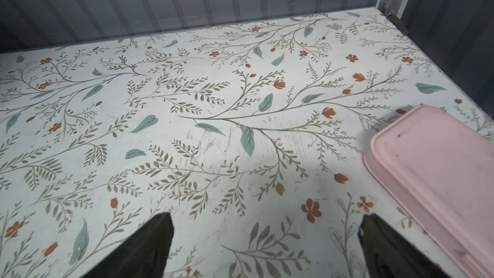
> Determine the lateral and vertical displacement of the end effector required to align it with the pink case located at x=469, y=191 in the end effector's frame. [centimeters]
Move the gripper 14.7 cm right and 2.7 cm down.
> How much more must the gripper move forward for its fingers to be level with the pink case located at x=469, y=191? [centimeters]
Still 4.5 cm.
